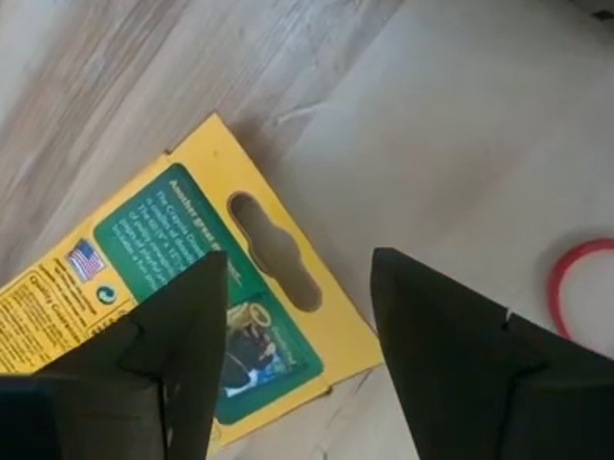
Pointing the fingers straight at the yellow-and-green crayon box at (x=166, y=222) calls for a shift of three centimetres to the left and zero centimetres up.
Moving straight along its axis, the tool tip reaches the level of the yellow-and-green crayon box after two centimetres.
